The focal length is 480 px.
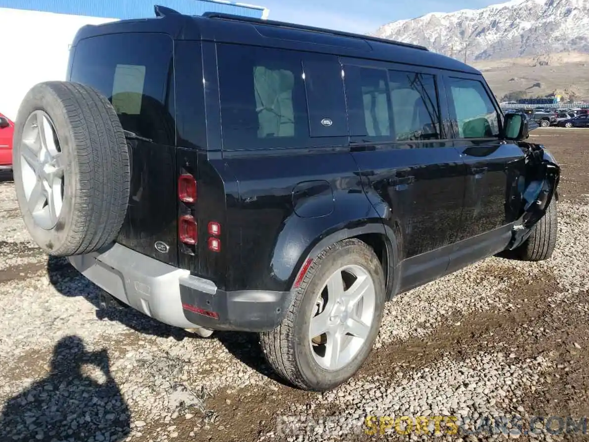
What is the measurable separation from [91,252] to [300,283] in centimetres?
127

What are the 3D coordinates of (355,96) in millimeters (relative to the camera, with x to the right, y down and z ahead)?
(378, -776, 2993)

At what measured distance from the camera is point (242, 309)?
2.43 m

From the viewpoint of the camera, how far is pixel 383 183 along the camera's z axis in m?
3.03

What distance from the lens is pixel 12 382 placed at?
113 inches

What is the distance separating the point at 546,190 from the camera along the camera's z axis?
4.71 m

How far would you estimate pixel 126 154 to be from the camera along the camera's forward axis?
2.52 metres

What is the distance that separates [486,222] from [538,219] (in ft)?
3.14

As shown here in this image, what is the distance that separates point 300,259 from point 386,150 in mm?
1081

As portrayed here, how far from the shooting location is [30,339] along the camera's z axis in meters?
3.37

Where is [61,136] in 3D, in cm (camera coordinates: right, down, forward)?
(-119, -43, 242)

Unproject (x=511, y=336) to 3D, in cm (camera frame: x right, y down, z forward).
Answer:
(164, 88, 368)

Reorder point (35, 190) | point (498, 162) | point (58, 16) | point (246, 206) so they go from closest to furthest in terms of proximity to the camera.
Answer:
point (246, 206), point (35, 190), point (498, 162), point (58, 16)

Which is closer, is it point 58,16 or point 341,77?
point 341,77

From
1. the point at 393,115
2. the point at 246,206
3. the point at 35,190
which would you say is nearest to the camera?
the point at 246,206

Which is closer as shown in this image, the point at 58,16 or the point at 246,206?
the point at 246,206

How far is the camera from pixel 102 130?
245cm

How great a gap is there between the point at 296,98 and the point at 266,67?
242mm

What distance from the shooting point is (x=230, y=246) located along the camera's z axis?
233cm

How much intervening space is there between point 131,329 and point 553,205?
171 inches

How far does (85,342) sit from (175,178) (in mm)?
1665

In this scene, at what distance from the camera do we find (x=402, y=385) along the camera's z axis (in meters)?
3.01

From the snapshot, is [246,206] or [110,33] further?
[110,33]
